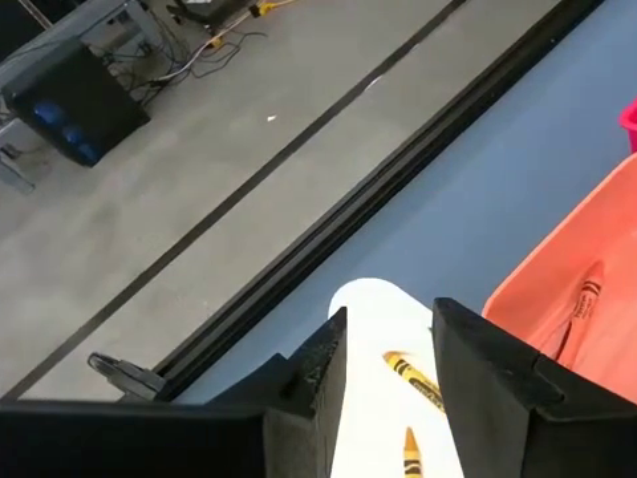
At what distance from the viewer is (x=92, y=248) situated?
190.6cm

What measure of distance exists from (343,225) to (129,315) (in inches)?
57.37

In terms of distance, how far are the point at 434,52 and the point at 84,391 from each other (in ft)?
5.990

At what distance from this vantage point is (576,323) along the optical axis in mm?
227

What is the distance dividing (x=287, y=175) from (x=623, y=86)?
4.645 feet

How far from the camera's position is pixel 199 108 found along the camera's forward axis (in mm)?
2246

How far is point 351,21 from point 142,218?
139.5 centimetres

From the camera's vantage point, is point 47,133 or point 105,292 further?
point 47,133

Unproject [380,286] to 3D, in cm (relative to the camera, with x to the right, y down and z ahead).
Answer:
(3.0, 2.2, 20.4)

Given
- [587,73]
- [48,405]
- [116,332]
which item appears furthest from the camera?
[116,332]

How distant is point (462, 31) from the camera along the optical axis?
5.822 ft

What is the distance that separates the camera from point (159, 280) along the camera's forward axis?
1.618 m

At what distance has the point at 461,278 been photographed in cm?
28.0

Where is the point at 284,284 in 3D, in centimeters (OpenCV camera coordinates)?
(-2.5, 3.4, 32.3)

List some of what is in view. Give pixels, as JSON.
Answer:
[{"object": "white bin", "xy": [368, 385]}]

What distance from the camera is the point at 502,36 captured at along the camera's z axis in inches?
65.03

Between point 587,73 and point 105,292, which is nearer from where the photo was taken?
point 587,73

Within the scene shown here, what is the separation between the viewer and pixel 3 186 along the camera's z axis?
2619 mm
